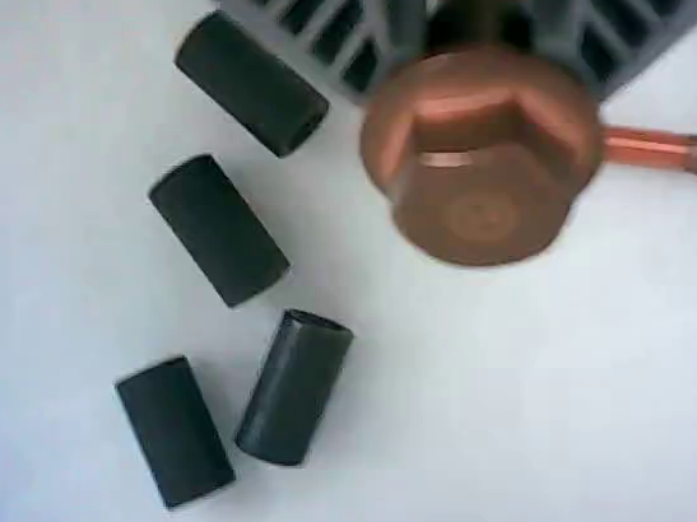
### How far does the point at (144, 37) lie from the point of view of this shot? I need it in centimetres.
26.4cm.

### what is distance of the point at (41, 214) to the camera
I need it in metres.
0.263m.

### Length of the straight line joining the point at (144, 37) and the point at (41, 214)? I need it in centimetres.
9.6cm.

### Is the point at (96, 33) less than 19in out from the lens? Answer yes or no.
Yes.

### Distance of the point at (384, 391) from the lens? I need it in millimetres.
298mm.

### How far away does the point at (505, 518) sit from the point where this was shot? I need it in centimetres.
31.4cm.

